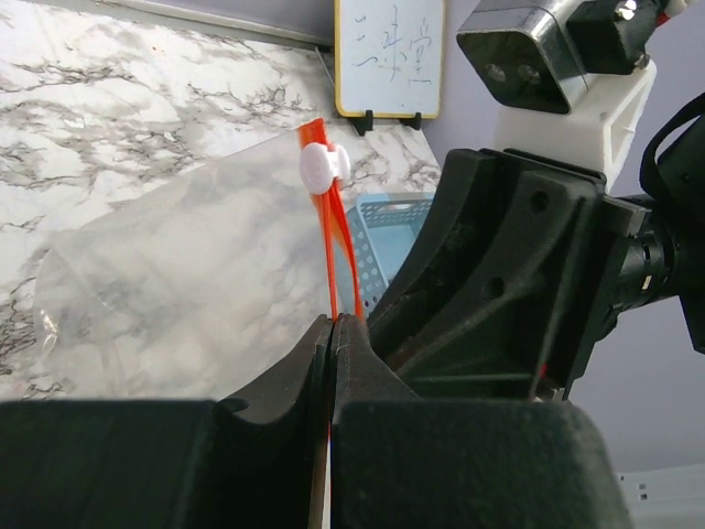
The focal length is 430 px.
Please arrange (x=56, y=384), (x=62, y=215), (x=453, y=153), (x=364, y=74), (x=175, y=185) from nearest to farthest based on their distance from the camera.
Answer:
(x=453, y=153) < (x=56, y=384) < (x=62, y=215) < (x=175, y=185) < (x=364, y=74)

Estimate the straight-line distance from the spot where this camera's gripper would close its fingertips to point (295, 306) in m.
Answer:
0.34

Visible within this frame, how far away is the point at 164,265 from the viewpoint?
0.40 metres

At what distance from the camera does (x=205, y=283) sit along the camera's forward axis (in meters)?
0.42

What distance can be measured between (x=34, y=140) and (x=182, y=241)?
0.14 meters

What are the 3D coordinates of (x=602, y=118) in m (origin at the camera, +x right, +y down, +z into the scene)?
(0.085, -0.053, 0.149)

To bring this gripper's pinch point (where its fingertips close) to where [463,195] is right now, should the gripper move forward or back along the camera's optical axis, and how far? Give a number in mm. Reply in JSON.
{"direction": "forward", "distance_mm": 21}

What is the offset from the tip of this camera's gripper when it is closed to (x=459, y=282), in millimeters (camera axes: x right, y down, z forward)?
(50, -13, 30)

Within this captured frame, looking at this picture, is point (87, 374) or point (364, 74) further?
point (364, 74)

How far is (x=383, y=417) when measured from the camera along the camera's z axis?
0.03 m

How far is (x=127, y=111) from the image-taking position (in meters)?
0.43

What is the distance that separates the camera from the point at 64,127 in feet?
1.26

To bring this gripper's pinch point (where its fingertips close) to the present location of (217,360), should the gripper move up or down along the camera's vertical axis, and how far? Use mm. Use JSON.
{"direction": "down", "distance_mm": 66}

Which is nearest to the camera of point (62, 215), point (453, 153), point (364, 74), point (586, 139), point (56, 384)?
point (586, 139)

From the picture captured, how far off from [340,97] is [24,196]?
0.41m

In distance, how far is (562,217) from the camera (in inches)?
5.60

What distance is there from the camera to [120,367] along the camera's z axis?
1.141ft

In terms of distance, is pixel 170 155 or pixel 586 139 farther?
pixel 170 155

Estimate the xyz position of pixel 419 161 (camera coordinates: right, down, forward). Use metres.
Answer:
(0.113, -0.196, 0.780)

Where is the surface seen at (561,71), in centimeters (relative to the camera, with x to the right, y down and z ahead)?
(6.9, -6.7, 14.5)

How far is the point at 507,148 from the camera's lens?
0.18 metres

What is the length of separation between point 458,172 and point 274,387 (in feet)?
0.41

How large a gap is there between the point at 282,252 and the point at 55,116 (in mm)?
248

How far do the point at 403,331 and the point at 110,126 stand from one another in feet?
1.27

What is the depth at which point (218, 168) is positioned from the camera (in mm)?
480

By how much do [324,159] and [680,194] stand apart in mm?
156

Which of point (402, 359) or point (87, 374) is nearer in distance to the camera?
point (402, 359)
